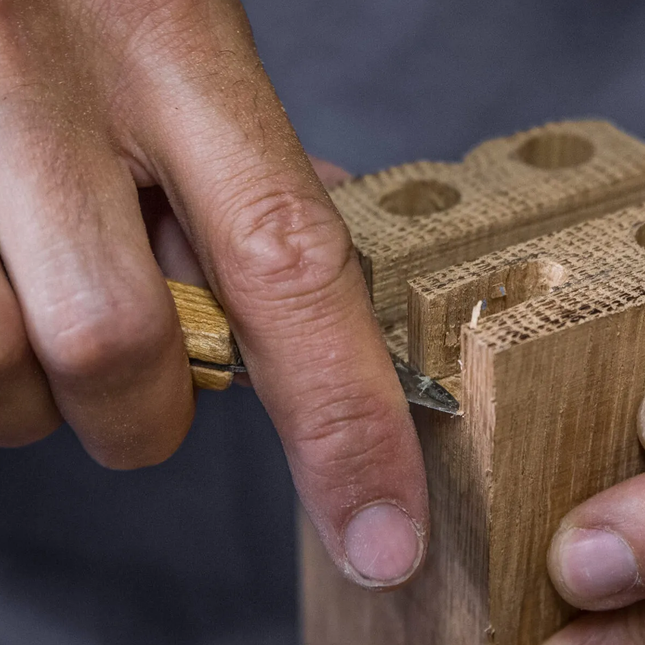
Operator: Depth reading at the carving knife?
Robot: Roughly 0.203 meters.
